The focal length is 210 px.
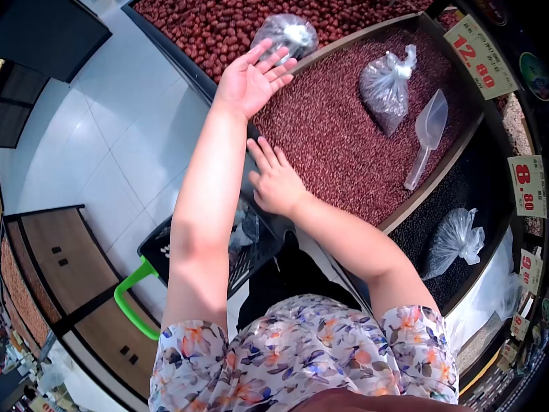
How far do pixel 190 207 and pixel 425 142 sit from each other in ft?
1.705

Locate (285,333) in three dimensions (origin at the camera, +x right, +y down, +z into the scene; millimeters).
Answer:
(19, 181, 261)

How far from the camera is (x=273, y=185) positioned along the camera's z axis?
38.9 cm

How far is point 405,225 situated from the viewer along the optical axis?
435 mm

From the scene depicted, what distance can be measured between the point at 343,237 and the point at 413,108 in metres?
0.408

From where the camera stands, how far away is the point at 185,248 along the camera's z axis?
25.4 centimetres

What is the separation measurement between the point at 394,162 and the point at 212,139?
419 millimetres

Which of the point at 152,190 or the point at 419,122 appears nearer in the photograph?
the point at 419,122

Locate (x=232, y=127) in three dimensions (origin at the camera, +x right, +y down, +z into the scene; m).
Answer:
(-0.056, -0.109, 0.271)

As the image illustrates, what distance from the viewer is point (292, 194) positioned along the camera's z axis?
388mm

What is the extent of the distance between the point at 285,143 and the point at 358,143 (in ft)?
0.546

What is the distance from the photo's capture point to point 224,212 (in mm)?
288

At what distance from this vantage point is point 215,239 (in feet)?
0.911

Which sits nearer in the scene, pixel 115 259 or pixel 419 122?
pixel 419 122

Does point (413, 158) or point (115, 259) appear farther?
point (115, 259)

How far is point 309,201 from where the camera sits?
0.387 meters

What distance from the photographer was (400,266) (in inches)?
10.62

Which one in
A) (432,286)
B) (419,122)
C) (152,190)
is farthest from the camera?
(152,190)

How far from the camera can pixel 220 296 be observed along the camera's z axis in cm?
25.8

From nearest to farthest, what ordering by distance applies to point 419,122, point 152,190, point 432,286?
1. point 419,122
2. point 432,286
3. point 152,190

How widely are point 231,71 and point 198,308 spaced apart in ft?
1.005

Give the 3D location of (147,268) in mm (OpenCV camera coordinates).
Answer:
(-457, 225, 642)

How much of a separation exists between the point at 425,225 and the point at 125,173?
1.794 m
